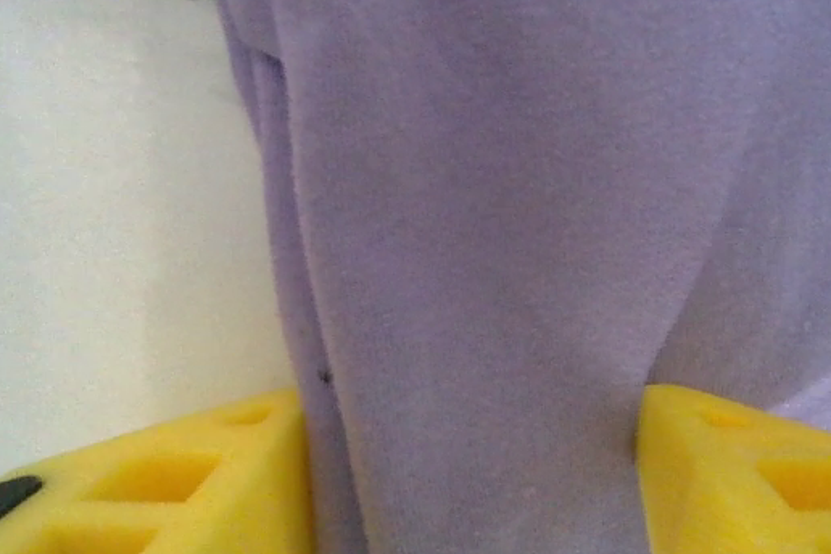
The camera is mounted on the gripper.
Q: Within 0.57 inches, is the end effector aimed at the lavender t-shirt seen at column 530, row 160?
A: No
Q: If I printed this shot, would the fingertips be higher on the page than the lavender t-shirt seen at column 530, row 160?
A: No
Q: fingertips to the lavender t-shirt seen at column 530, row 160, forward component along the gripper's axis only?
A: 0.7 inches
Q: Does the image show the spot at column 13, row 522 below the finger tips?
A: Yes
